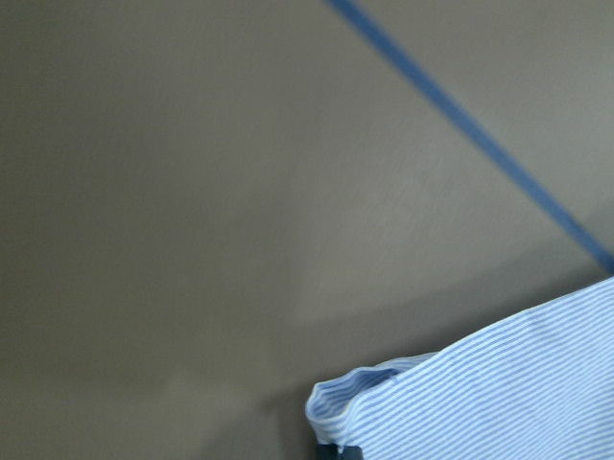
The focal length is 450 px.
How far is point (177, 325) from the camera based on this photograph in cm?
17.1

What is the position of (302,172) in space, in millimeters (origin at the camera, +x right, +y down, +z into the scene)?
(-2, -26, 195)

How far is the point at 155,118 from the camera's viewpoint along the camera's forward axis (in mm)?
174

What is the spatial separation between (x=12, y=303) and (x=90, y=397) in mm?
42

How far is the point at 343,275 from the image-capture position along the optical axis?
0.199 m

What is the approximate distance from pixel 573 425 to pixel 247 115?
229mm

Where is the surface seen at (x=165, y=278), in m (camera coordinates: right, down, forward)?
(-0.054, 0.018, 0.171)

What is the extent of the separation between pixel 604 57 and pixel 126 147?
0.939ft

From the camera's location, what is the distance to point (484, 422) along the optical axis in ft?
0.676

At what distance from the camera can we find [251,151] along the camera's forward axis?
0.613ft

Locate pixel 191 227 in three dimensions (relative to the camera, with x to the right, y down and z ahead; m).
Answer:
(-0.046, -0.002, 0.176)

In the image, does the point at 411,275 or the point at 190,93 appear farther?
the point at 411,275

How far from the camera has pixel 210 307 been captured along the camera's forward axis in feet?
0.579

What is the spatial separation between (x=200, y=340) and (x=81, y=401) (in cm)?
4.6

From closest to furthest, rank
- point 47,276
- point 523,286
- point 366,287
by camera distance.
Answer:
1. point 47,276
2. point 366,287
3. point 523,286

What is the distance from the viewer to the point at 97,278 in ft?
0.533

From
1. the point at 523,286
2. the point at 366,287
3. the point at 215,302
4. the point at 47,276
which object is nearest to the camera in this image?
the point at 47,276

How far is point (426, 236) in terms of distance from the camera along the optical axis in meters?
0.217

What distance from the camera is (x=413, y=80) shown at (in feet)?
0.721

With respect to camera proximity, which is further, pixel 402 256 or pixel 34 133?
pixel 402 256

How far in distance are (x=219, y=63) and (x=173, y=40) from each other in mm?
19

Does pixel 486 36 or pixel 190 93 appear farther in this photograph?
pixel 486 36
